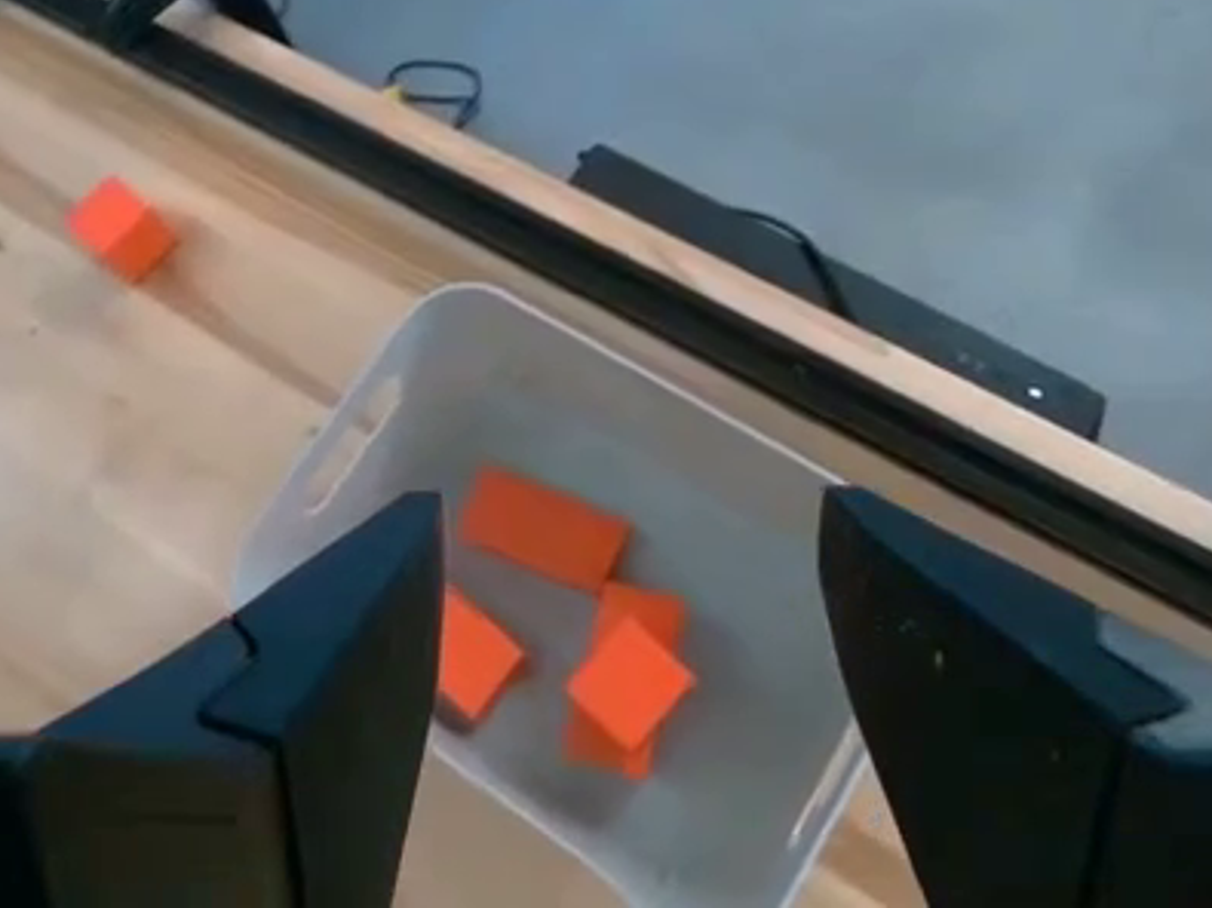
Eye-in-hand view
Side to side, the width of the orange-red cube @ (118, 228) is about 4.5 cm.
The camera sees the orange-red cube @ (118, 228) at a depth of 43.9 cm.
